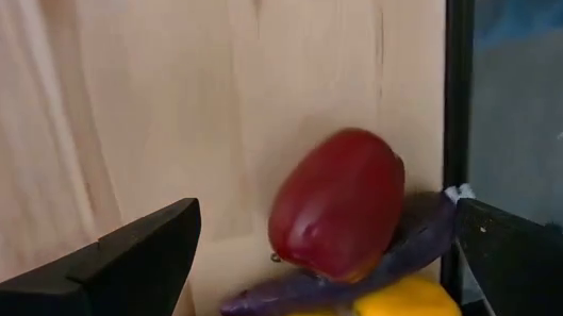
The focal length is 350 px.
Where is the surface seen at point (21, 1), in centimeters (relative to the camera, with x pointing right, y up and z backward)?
(-12.2, 7.3, -16.7)

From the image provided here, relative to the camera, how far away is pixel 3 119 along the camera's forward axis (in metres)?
0.176

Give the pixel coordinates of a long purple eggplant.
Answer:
(383, 263)

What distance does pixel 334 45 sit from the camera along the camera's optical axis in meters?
0.205

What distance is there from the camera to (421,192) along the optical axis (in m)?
0.243

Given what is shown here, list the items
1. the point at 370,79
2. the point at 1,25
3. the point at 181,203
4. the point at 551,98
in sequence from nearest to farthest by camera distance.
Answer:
the point at 181,203, the point at 1,25, the point at 370,79, the point at 551,98

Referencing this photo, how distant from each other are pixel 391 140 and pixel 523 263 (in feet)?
0.519

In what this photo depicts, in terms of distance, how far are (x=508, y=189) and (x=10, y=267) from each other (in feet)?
1.094

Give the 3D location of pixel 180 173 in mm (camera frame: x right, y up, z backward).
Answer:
(-58, -9, -202)

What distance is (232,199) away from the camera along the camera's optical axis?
212 millimetres

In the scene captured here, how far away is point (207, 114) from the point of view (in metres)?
0.198

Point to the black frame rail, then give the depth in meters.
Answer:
(454, 112), 0.234 meters

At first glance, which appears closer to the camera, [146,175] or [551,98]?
[146,175]

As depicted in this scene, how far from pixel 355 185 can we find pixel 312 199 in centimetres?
2.3

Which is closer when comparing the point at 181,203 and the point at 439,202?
the point at 181,203

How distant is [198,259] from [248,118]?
0.092 metres

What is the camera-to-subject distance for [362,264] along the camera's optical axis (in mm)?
173

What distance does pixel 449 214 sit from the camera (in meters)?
0.223

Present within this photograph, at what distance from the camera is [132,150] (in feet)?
0.633
